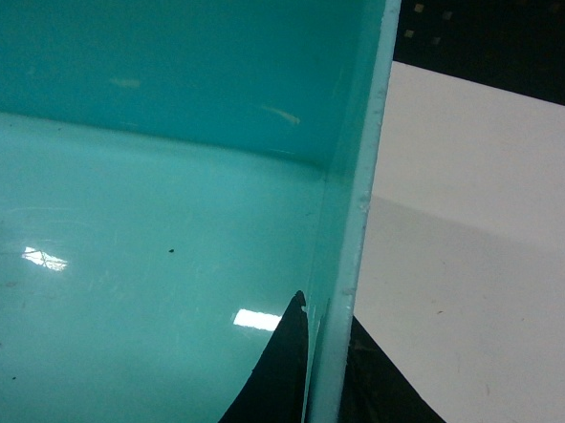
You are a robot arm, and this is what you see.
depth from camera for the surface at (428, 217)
~0.205 metres
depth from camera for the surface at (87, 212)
~0.184 metres
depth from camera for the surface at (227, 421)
~0.062 metres
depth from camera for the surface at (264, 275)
~0.171 metres
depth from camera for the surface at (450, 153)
~0.226 metres
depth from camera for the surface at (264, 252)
~0.175 metres
